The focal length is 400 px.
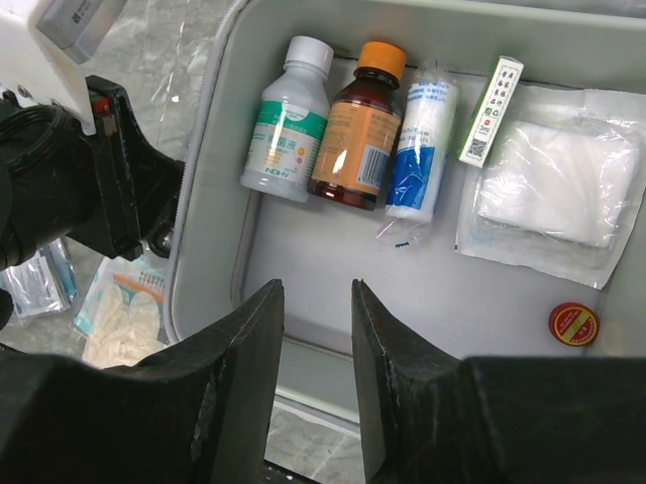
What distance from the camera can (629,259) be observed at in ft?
0.722

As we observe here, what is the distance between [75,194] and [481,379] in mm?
217

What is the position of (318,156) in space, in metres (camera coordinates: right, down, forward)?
(-0.008, -0.052, 0.245)

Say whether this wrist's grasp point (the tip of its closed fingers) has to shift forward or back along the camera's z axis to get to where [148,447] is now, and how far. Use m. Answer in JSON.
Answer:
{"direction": "back", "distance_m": 0.098}

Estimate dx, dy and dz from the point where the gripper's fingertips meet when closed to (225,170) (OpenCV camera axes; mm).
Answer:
(-59, -61, 92)

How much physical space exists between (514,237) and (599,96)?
9.3 cm

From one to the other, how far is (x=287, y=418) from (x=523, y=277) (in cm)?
19.8

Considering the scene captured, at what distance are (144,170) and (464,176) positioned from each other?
0.203 metres

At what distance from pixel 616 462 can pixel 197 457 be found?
0.060 meters

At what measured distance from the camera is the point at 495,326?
253 mm

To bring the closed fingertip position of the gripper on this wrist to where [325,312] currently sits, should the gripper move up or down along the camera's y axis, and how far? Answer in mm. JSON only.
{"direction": "down", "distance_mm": 33}

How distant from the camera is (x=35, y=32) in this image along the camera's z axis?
0.148m

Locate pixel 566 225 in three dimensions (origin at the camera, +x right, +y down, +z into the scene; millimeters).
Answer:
(134, -8, 224)

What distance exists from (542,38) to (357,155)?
0.357 ft

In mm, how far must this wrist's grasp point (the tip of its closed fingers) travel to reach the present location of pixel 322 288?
133

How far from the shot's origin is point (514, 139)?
230 mm

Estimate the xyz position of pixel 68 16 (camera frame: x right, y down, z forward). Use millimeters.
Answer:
(-103, -88, 154)

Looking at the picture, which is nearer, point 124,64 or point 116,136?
point 116,136

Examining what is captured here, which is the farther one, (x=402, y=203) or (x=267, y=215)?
(x=267, y=215)

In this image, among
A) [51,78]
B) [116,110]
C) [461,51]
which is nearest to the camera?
[51,78]

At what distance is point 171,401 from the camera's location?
5.0 centimetres

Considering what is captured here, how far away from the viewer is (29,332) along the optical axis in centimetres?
36.1

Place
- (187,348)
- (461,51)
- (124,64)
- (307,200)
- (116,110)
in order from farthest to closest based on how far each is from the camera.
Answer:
1. (124,64)
2. (307,200)
3. (461,51)
4. (116,110)
5. (187,348)

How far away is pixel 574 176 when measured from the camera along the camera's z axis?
0.220 meters

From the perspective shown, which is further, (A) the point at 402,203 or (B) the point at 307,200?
(B) the point at 307,200

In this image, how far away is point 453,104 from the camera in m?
0.232

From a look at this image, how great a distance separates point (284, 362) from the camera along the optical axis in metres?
0.250
